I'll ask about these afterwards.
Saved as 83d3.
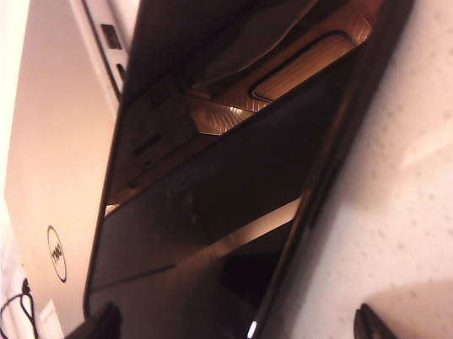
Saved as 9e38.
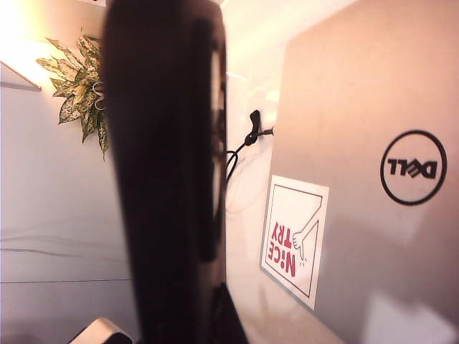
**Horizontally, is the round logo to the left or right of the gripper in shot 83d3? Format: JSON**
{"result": "left"}

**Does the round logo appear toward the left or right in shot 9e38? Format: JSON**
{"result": "right"}

